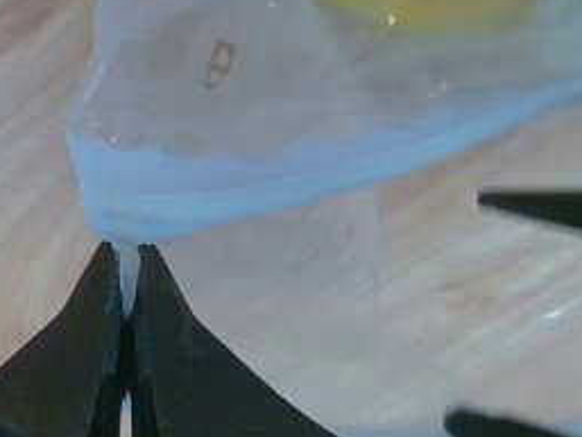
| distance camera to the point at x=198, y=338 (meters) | 0.101 |
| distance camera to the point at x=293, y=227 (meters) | 0.334 |
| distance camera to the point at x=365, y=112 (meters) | 0.319 |
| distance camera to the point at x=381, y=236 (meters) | 0.341 |
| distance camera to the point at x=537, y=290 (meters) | 0.357 |
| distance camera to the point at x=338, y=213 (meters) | 0.334 |
